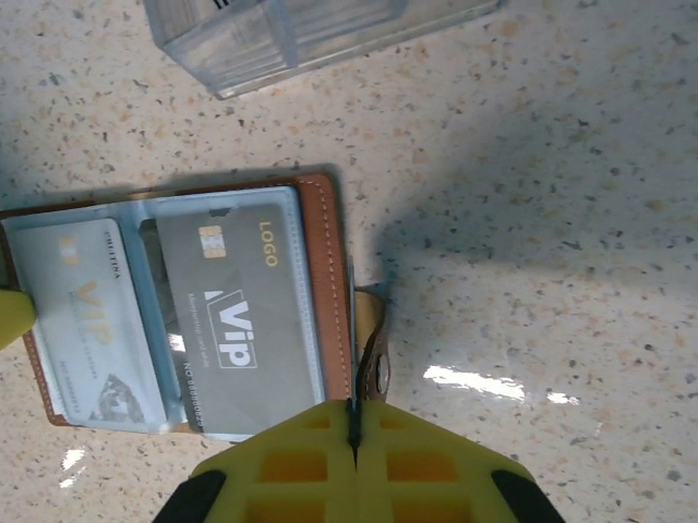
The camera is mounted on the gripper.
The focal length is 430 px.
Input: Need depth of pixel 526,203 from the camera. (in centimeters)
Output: 12.5 centimeters
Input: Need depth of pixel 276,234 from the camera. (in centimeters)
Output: 13.9 centimeters
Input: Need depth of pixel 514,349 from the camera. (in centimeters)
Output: 13.7 centimeters
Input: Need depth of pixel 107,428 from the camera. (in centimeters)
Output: 18.7 centimeters
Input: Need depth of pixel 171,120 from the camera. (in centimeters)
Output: 15.2 centimeters
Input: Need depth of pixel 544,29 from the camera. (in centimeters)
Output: 11.2 centimeters
